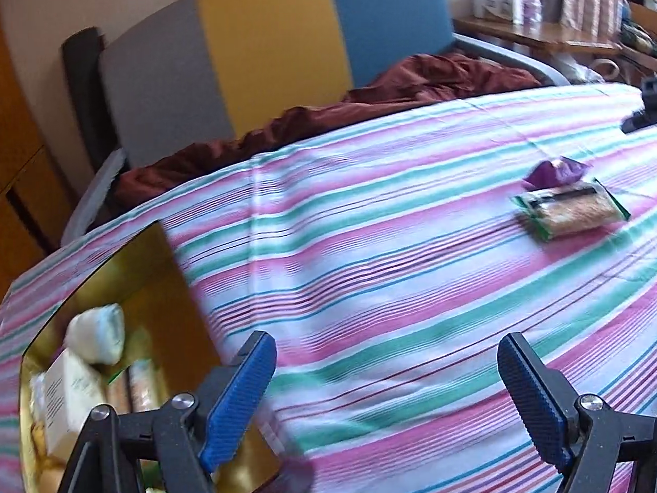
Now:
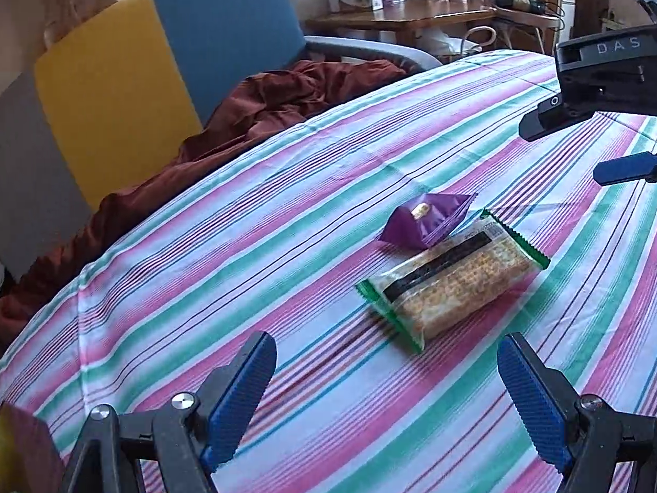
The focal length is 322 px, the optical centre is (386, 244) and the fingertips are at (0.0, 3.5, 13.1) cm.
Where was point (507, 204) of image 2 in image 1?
[608, 185]
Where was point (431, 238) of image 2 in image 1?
[563, 179]
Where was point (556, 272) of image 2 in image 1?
[633, 229]
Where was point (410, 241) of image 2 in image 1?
[546, 183]
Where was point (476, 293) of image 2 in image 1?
[585, 216]
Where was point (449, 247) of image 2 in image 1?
[572, 189]
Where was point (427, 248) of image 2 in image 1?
[558, 186]
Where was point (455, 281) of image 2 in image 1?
[574, 206]
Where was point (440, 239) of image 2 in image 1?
[567, 183]
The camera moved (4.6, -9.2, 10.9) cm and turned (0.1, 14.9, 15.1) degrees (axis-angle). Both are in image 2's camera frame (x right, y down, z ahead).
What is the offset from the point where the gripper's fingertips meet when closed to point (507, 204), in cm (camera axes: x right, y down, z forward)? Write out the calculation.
Match in image 1: (608, 185)
Lens distortion: too large to triangulate
Depth by eye ~ 26.0 cm
Right of the camera ~ 10.4 cm
Down from the camera ~ -3.4 cm
From the fingertips = (right, down, depth) - fingertips = (10.4, -3.4, 26.0) - (0.0, 3.5, 13.1) = (10.4, -6.9, 12.9) cm
Between the fingers? no
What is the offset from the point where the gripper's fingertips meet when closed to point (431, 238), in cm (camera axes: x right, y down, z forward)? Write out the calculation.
Match in image 1: (563, 179)
Lens distortion: too large to triangulate
Depth by eye ~ 20.8 cm
Right of the camera = (x - centre x) * depth / focal length = (431 - 386) * 20.8 / 322 = 2.9 cm
Down from the camera = (y - centre y) * depth / focal length = (238 - 244) * 20.8 / 322 = -0.4 cm
From the fingertips = (right, down, depth) - fingertips = (2.9, -0.4, 20.8) - (0.0, 3.5, 13.1) = (2.9, -3.9, 7.7) cm
Between the fingers? no
